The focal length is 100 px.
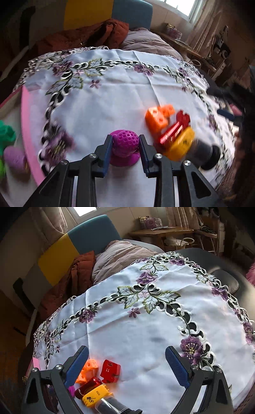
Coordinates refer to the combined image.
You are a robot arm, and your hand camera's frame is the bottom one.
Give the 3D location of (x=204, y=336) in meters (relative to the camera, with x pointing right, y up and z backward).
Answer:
(0.144, -0.033, -0.137)

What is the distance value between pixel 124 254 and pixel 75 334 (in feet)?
1.349

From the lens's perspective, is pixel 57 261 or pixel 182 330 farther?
pixel 57 261

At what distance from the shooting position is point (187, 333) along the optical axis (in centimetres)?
15.5

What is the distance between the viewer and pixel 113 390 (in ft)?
0.470

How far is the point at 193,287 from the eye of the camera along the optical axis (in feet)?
0.648

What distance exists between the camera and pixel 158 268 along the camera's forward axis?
276 mm

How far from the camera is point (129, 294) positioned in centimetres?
25.5

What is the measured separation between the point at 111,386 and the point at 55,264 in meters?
0.910

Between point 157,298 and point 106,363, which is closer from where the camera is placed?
point 106,363

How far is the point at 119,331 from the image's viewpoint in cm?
20.8

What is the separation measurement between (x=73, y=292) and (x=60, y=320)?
0.243 meters

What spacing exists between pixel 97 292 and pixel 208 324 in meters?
0.328

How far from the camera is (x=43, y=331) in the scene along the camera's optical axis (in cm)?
33.0

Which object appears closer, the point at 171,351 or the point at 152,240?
the point at 171,351

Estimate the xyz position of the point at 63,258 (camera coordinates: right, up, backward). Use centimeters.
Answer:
(-51.4, 49.1, -56.0)

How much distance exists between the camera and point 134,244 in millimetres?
504

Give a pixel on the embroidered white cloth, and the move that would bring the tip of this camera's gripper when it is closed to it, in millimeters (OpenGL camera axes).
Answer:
(143, 331), offset (32, 11, -61)
